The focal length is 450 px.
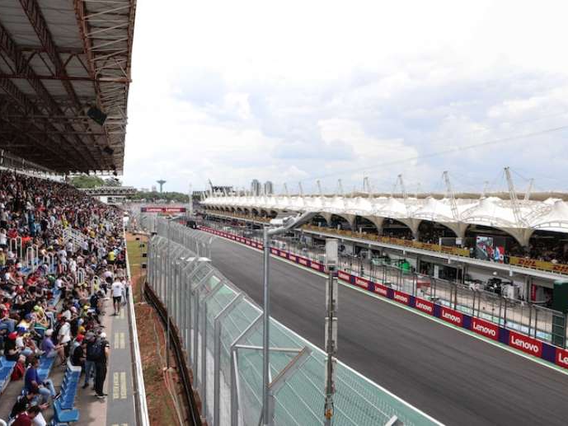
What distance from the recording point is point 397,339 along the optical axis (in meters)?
18.5

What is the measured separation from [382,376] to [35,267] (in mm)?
13737

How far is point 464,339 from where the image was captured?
18800 mm

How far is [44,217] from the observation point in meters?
24.8

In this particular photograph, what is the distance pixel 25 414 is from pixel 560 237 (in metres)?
37.2

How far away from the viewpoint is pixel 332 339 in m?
4.79

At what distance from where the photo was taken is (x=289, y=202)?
77163 mm

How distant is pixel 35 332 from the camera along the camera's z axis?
11.5 m

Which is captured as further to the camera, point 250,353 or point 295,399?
point 250,353

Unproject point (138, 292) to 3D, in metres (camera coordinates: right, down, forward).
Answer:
(-8.58, 4.68, 26.67)

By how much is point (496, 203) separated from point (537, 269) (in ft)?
35.1

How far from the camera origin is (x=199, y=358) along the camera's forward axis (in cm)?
1055

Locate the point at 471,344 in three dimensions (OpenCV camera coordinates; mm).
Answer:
(7401, 5200, 18050)

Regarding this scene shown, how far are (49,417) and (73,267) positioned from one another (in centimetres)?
1088

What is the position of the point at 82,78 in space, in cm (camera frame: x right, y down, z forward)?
(-804, -537, 1798)

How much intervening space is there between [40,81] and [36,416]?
18.9 meters

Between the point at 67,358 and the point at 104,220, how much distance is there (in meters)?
37.3

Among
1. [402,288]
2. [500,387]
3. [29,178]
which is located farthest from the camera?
[29,178]

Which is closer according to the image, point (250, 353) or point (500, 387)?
point (250, 353)

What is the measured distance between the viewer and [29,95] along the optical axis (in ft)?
80.3

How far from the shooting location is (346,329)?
19.7 m

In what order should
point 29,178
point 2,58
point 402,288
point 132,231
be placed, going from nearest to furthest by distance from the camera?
1. point 2,58
2. point 402,288
3. point 29,178
4. point 132,231

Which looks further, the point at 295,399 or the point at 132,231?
the point at 132,231
